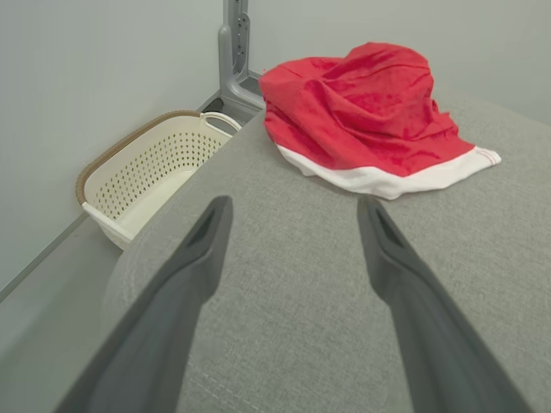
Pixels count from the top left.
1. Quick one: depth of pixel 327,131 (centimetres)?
Approx. 27.7 cm.
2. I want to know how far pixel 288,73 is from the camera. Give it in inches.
Approx. 13.6 in.
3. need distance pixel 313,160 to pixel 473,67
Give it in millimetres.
Approx. 609 mm.
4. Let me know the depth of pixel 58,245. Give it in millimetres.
Approx. 539 mm.
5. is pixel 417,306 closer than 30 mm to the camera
Nope.
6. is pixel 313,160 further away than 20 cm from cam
Yep.
